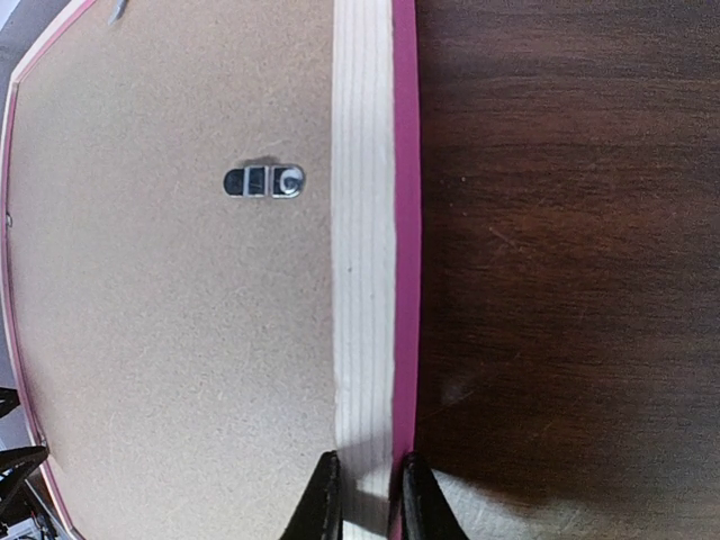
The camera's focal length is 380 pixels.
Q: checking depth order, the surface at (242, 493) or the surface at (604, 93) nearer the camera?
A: surface at (604, 93)
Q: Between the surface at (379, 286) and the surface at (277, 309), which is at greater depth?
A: surface at (277, 309)
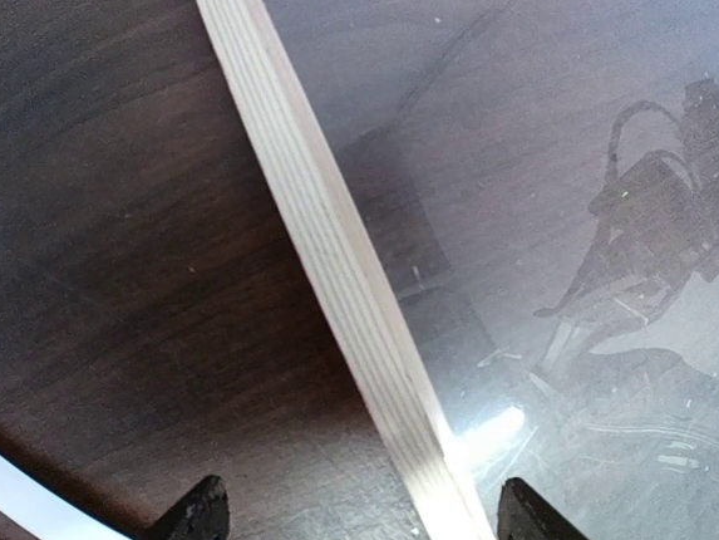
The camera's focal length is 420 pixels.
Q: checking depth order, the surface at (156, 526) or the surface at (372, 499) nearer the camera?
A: surface at (156, 526)
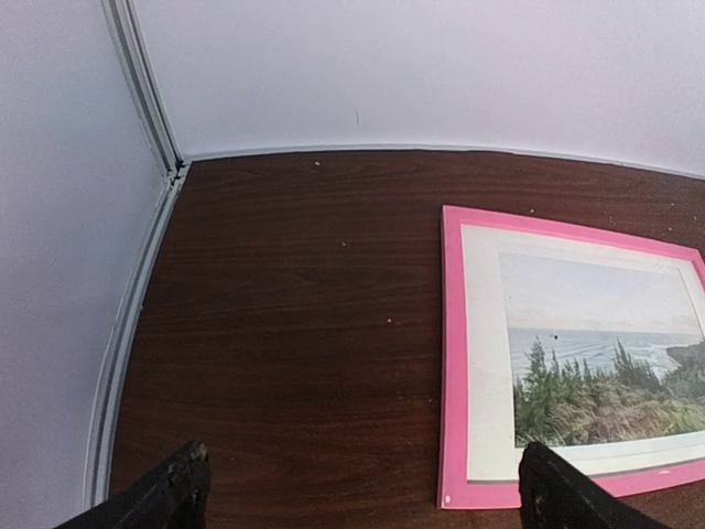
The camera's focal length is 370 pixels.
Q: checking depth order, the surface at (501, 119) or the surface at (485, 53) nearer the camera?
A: surface at (485, 53)
